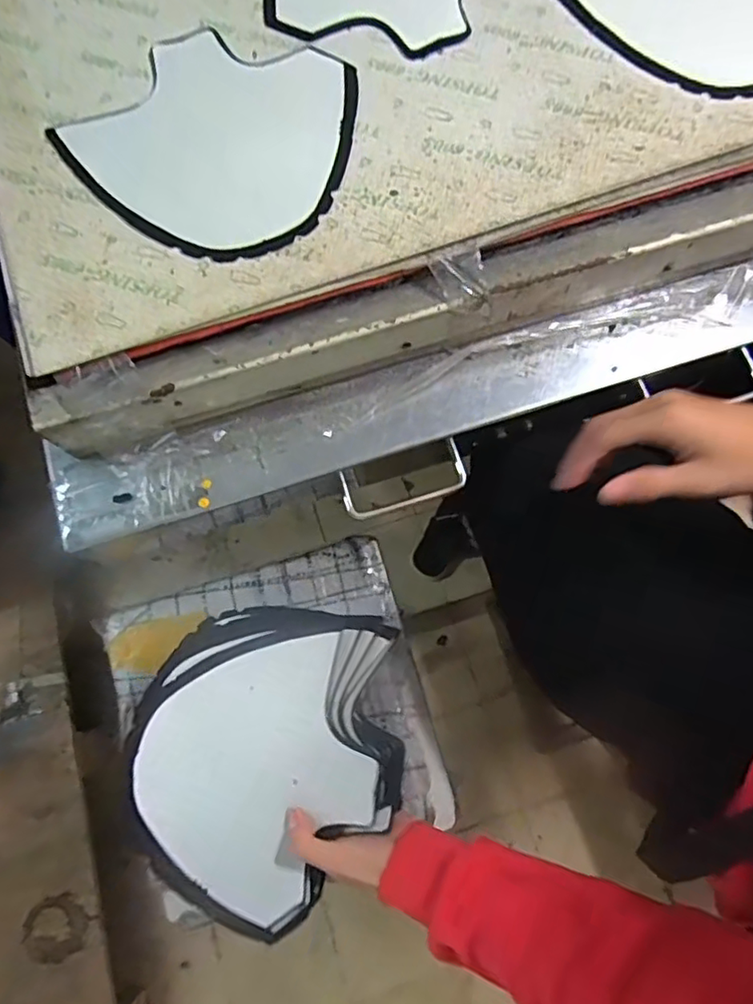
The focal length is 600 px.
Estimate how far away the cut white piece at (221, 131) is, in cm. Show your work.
Edges: (47, 136), (352, 136)
Actual size: about 22.8 cm
Apparent size = 352 - 47 = 305 px
Distance = focal length * actual size / apparent size = 600 * 22.8 / 305 = 44.9 cm
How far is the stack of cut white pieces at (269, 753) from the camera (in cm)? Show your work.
Edges: (265, 607), (265, 943)
Actual size: about 26.9 cm
Apparent size = 943 - 607 = 336 px
Distance = focal length * actual size / apparent size = 600 * 26.9 / 336 = 48.0 cm
